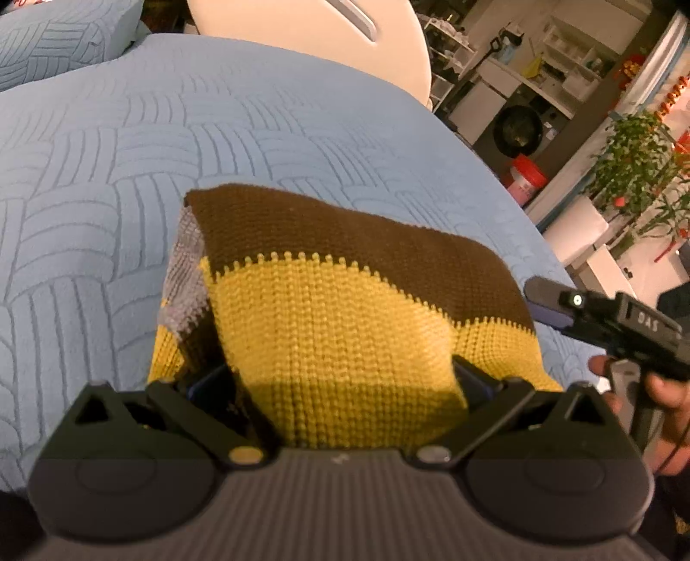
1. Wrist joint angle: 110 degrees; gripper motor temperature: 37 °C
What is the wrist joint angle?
110 degrees
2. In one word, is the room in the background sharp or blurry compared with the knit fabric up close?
Blurry
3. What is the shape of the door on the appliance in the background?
The appliance's door is round.
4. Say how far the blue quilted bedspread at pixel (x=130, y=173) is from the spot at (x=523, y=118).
approx. 131.9 inches
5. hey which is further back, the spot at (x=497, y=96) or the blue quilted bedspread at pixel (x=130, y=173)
the spot at (x=497, y=96)
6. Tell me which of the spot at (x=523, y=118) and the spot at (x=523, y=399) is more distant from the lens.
the spot at (x=523, y=118)
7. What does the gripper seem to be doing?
It seems to be gripping a folded knit garment on a bed.
